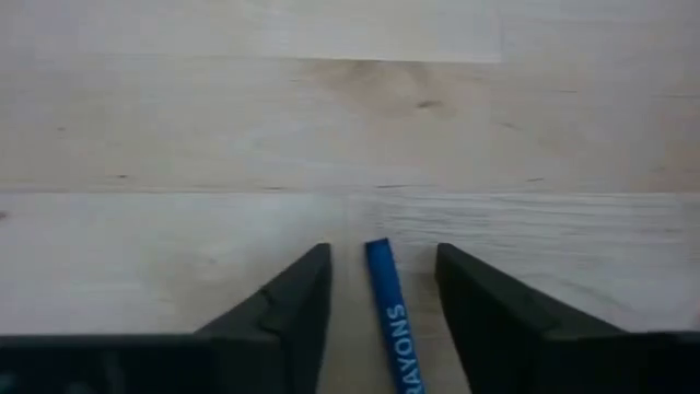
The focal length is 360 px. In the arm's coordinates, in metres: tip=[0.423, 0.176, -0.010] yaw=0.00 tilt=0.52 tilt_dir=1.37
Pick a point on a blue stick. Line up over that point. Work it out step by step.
Blue stick: pixel (380, 257)
Spot straight below the gripper: (385, 262)
Gap right in the picture ≈ -0.004 m
Gap up in the picture ≈ 0.002 m
Picture right, in the arm's axes = (cos(yaw), sin(yaw)) = (cos(0.00), sin(0.00)) = (1.000, 0.000)
Picture up, in the arm's axes = (-sin(yaw), cos(yaw)) = (0.000, 1.000)
Move = gap right × picture right + gap up × picture up = -0.004 × (1.000, 0.000) + 0.002 × (0.000, 1.000) = (-0.004, 0.002) m
New position = tip + move = (0.423, 0.176) + (-0.004, 0.002) = (0.419, 0.178) m
Length of the move = √((-0.004)² + 0.002²) = 0.004 m
Already lined up (within 0.02 m)? 0.004 < 0.02, so yes
